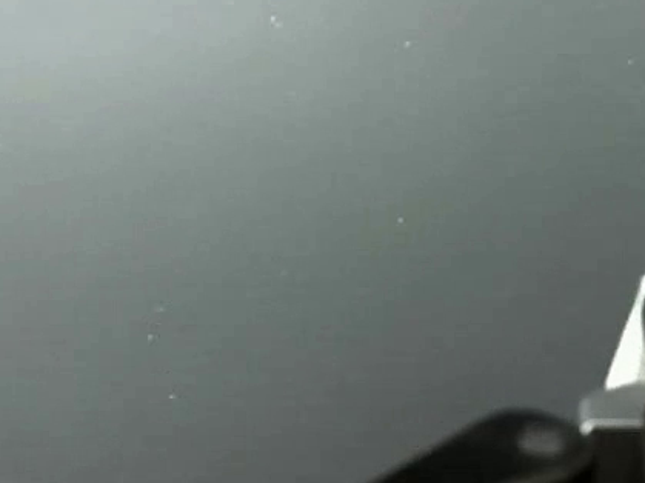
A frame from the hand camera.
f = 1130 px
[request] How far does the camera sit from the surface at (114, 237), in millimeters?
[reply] 326 millimeters.
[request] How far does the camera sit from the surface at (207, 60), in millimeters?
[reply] 304 millimeters.
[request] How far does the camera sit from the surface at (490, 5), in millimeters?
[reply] 266 millimeters.
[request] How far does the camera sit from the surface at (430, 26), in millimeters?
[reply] 274 millimeters.
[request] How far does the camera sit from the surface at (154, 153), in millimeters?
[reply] 316 millimeters.
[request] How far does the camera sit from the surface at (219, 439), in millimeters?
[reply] 319 millimeters.
